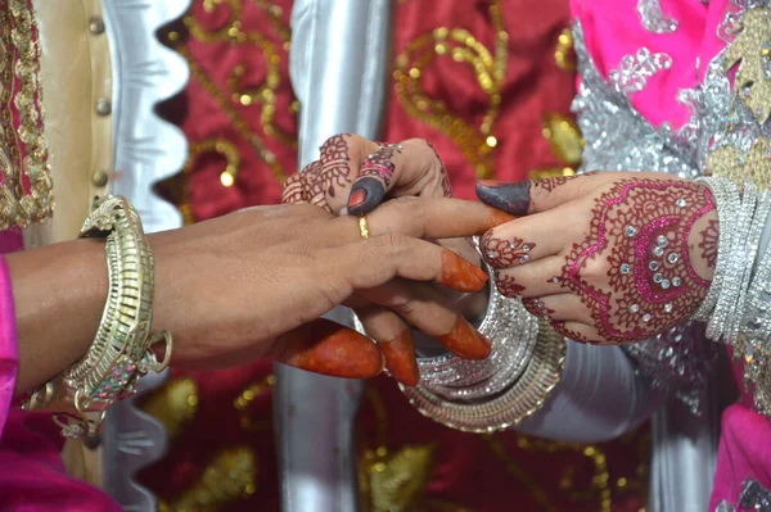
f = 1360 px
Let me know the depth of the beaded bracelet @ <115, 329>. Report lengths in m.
That's 0.477 metres.
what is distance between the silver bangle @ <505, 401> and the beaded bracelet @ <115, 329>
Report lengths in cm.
roughly 20.2 centimetres
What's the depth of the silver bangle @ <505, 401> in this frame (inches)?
I'd estimate 24.0 inches.
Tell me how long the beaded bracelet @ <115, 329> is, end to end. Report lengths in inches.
Roughly 3.2 inches.
